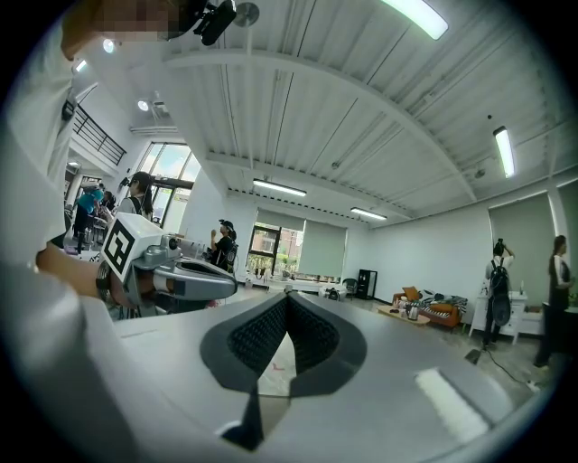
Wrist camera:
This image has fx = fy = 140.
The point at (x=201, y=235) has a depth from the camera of 3.96 m.
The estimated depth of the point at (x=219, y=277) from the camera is 0.17 m.
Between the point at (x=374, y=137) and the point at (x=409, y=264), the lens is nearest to the point at (x=374, y=137).
